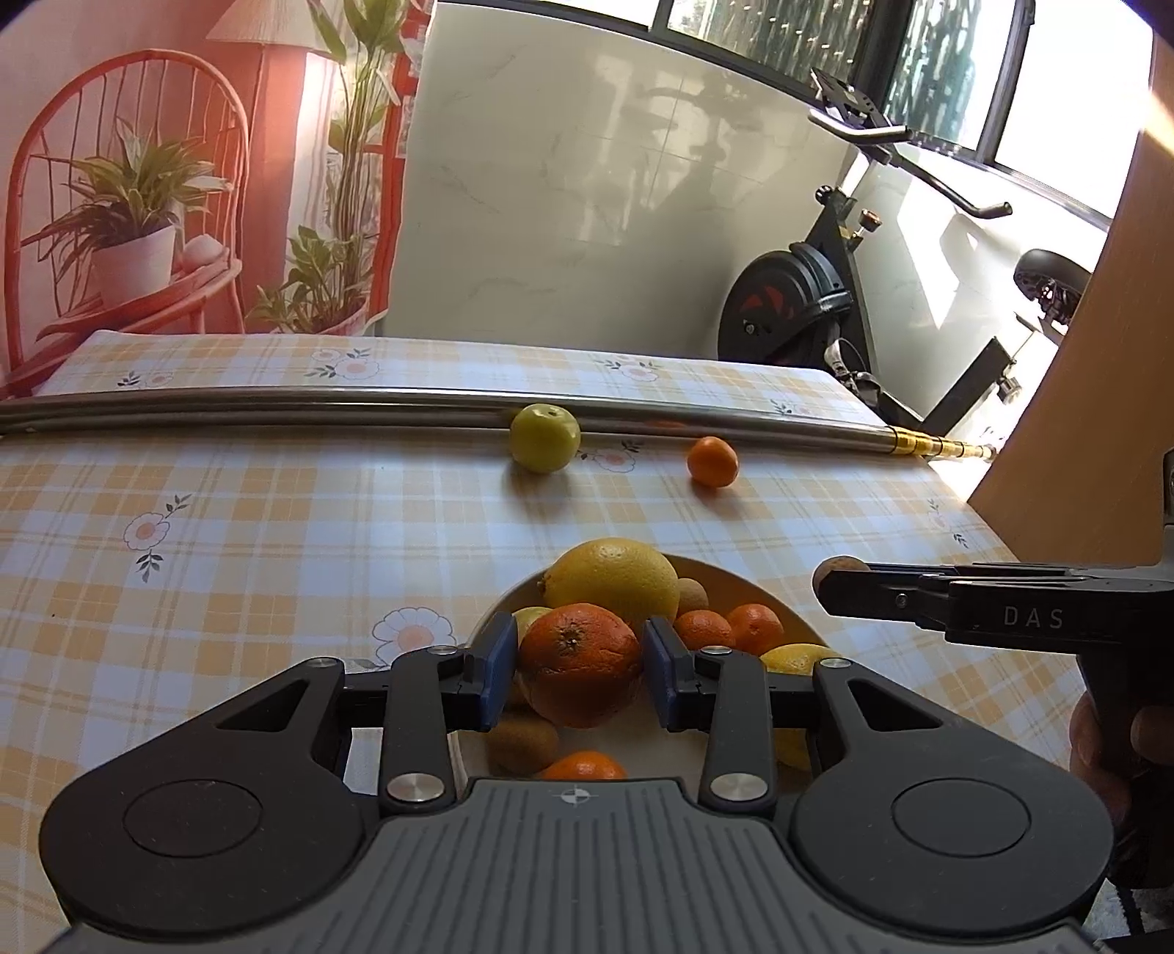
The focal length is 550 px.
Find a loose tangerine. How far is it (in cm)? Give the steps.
Pixel: (713, 461)
Edges: (704, 436), (720, 488)
Apparent size = √((720 − 704)² + (488 − 436)²) = 54 px
True size ≈ 3.9 cm
Distance from the camera = focal length × true size / apparent size = 550 × 3.9 / 54 = 39.7 cm
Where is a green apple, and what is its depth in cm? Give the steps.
Pixel: (544, 439)
Edges: (509, 433), (579, 445)
Apparent size = √((579 − 509)² + (445 − 433)²) = 71 px
True size ≈ 4.6 cm
Distance from the camera = focal length × true size / apparent size = 550 × 4.6 / 71 = 35.6 cm
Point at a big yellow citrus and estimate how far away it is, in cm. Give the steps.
Pixel: (612, 580)
Edges: (555, 561), (679, 599)
Apparent size = √((679 − 555)² + (599 − 561)²) = 130 px
True size ≈ 5.9 cm
Distance from the camera = focal length × true size / apparent size = 550 × 5.9 / 130 = 25.0 cm
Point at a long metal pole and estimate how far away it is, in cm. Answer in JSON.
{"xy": [293, 403], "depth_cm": 33.5}
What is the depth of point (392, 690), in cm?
8.7
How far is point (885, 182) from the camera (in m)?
1.18
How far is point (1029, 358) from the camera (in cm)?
67.9
